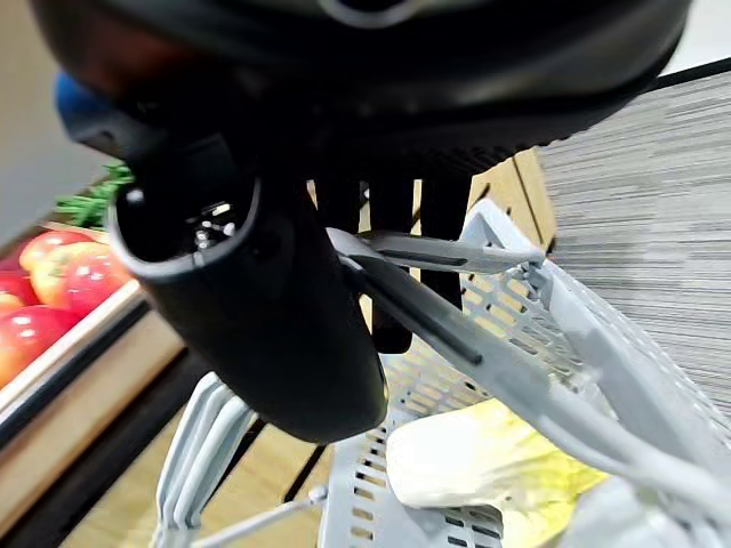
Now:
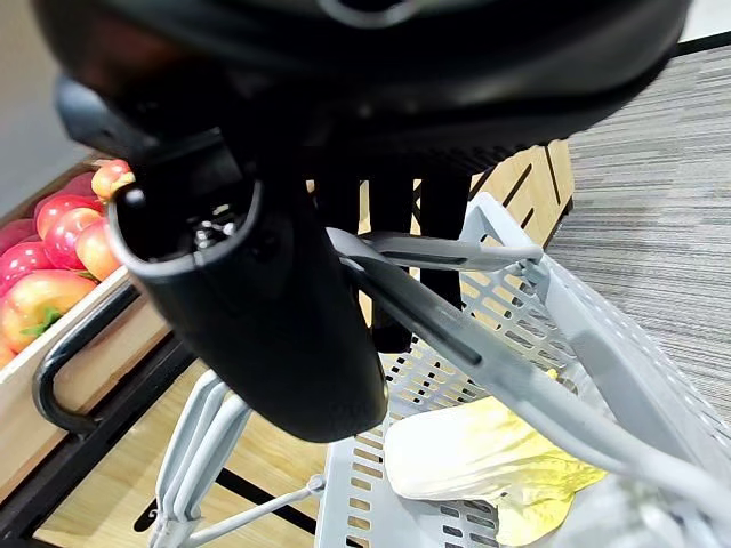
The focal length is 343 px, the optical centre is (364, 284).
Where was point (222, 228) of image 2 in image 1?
on the gripper
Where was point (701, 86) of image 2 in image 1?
[672, 120]
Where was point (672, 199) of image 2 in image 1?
[655, 234]
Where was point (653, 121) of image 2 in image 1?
[627, 156]
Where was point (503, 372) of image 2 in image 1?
moved
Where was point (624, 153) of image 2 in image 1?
[601, 188]
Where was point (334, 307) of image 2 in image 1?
on the gripper
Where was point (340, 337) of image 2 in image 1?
on the gripper
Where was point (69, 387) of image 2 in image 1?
out of view
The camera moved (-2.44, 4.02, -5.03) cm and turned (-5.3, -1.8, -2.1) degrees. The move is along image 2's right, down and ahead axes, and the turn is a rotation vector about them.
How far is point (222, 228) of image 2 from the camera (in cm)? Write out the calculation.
Match in image 1: it moves with the camera, so can't triangulate
Depth by eye ≈ 5.1 cm
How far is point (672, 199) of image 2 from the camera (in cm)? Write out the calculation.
Match in image 1: (655, 234)
Lens distortion: small
Corrected for the turn = (655, 234) rotated by (5.3, 1.8, 2.1) degrees = (682, 211)
Parallax in y = 211 − 199 = 12 px
Pixels from centre = 211 − 284 = -73 px
Depth = (focal length × move down − pixels from centre × move ahead) / parallax = (343 × 4.02 − (-73) × (-5.03)) / 12 = (1378.86 − 367.19) / 12 = 1011.67 / 12 = 84.3 cm
